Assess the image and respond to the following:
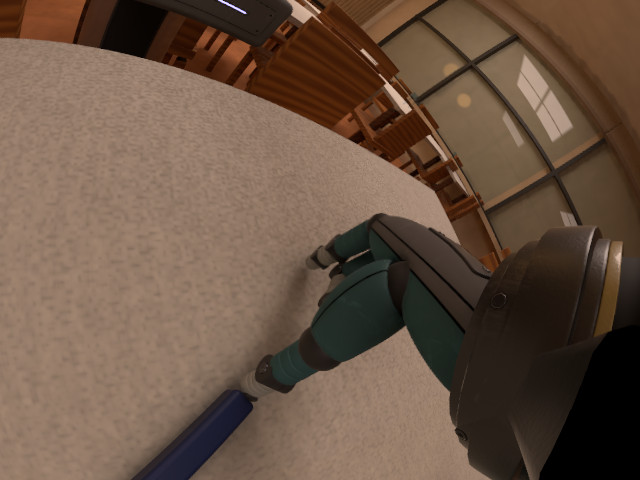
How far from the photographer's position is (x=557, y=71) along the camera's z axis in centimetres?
227.0

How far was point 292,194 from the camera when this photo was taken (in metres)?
0.222

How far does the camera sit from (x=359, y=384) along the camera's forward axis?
0.174m

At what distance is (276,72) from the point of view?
25.05 inches

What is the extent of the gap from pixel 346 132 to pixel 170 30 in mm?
2752

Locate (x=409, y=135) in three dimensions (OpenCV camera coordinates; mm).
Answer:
(658, -768, 1724)

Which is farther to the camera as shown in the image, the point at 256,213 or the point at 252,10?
the point at 252,10

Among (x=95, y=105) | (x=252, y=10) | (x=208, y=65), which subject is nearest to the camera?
(x=95, y=105)

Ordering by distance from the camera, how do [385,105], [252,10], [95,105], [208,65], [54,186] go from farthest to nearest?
[385,105] → [208,65] → [252,10] → [95,105] → [54,186]

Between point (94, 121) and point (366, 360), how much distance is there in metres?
0.263

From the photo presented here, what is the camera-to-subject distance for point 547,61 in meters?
2.354

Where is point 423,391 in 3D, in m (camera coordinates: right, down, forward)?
(0.112, 0.164, 0.232)

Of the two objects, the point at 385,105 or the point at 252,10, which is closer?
the point at 252,10

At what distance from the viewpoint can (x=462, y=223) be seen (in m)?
3.771

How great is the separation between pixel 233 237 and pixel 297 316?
6.6 cm

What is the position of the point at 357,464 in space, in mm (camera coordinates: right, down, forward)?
(26, 158, 133)

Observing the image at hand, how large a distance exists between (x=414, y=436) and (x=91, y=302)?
0.272 metres

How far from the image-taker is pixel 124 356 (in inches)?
3.22

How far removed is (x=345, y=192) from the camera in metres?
0.299

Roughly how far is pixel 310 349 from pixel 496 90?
16.255ft

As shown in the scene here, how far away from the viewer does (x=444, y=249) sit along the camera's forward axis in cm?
7.3

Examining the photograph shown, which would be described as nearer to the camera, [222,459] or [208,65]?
[222,459]

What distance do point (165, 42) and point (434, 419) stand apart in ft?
2.699
